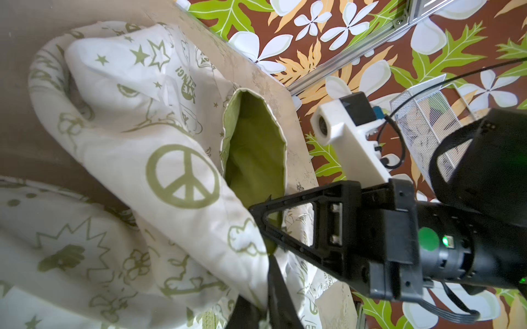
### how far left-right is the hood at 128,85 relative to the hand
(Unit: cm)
Left 9.1 centimeters

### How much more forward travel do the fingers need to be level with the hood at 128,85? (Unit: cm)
7.2 centimeters

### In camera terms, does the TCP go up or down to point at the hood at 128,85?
Up

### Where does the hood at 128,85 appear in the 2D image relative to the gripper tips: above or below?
Above

